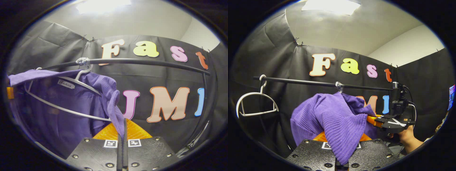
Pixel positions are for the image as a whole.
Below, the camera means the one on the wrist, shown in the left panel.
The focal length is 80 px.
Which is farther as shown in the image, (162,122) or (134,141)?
(162,122)

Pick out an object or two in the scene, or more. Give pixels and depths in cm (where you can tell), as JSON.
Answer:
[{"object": "black upright post", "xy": [205, 100]}, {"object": "white hanger", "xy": [74, 80]}, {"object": "rail", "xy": [135, 62], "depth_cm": 20.3}, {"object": "purple garment", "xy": [73, 104]}]

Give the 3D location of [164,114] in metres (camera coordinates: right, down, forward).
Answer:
(0.356, 0.234, 0.410)

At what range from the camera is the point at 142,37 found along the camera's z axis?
2.189ft

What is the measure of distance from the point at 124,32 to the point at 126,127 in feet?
3.978

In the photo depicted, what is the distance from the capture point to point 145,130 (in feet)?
1.407

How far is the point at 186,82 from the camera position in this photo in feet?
1.301

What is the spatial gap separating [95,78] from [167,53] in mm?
713

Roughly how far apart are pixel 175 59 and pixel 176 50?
173 mm

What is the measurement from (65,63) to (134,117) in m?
0.544

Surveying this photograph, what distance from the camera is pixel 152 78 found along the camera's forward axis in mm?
496

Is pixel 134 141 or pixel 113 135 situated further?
pixel 113 135

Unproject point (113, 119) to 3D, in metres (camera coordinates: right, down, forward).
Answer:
(-0.002, 0.059, 0.106)

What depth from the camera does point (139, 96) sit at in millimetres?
500

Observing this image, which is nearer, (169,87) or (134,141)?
(134,141)

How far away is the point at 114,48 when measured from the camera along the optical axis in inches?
26.78

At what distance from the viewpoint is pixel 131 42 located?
67.1cm

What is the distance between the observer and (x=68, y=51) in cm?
61.2
